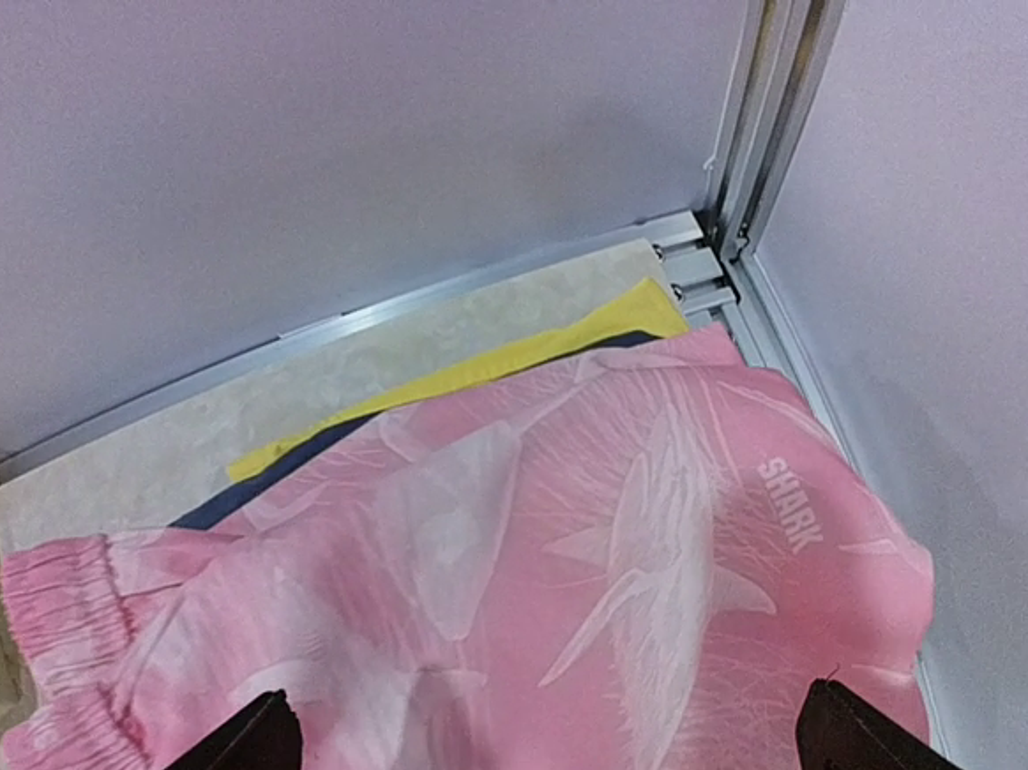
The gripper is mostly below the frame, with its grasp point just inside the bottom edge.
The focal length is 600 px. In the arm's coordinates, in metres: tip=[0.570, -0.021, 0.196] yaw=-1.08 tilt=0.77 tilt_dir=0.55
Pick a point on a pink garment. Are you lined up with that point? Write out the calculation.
Pink garment: pixel (546, 608)
Spot straight below the gripper: (561, 700)
Offset right in the picture ~ -0.003 m
Offset up in the picture ~ 0.023 m
Picture right, in the arm's axes = (cos(yaw), sin(yaw)) = (cos(-1.08), sin(-1.08)) = (0.471, -0.882)
Picture up, in the arm's axes = (-sin(yaw), cos(yaw)) = (0.882, 0.471)
Move = offset right * picture right + offset up * picture up = -0.003 * (0.471, -0.882) + 0.023 * (0.882, 0.471) = (0.019, 0.013) m
Target = tip + move = (0.570, -0.021) + (0.019, 0.013) = (0.589, -0.008) m
Distance to move = sqrt(0.019**2 + 0.013**2) = 0.023 m
Lined up (within 0.02 m)? 0.023 >= 0.02, so no
